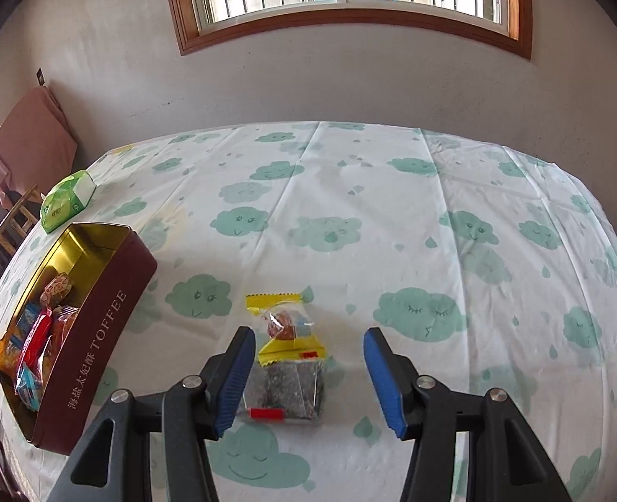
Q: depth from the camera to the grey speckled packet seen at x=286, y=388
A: Depth: 12.3 cm.
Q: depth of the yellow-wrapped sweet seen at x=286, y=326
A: Depth: 14.9 cm.
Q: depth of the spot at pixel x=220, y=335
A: Depth: 17.7 cm.
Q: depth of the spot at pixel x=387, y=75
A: Depth: 80.5 cm.
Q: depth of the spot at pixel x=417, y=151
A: Depth: 33.1 cm.
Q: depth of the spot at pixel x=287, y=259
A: Depth: 21.9 cm.
